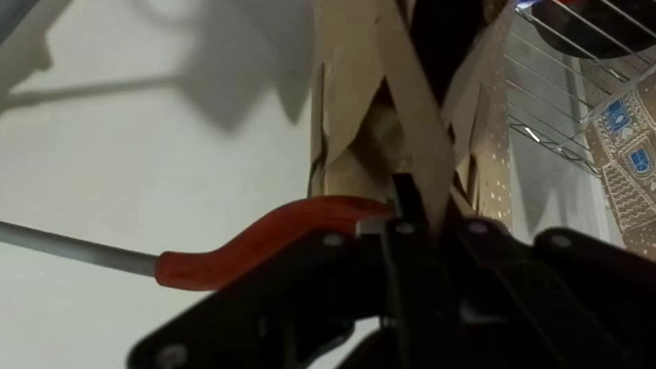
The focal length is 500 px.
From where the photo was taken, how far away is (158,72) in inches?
23.03

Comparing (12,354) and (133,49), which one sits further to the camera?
(133,49)

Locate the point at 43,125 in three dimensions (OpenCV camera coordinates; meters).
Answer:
(-0.274, -0.057, 0.483)

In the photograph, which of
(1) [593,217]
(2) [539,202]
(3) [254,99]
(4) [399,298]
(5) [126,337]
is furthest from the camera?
(1) [593,217]

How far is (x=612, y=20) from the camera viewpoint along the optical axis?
76.0 centimetres

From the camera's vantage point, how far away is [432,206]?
14.2cm

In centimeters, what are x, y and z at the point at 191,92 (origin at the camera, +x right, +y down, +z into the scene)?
(-16.5, -11.1, 60.4)

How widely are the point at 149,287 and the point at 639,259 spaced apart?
1.502 feet

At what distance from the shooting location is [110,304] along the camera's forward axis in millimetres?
468

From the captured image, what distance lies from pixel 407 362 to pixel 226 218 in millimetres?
513

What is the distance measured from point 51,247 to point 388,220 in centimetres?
17.0

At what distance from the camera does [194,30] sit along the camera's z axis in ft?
2.105

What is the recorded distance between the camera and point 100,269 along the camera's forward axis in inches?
18.60

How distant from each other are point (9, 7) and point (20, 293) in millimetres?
231

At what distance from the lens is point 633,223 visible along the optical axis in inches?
22.52

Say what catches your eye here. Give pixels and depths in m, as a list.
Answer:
- shelf (553, 147): 0.758 m

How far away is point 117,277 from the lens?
0.479 meters

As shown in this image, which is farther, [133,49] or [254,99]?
[254,99]
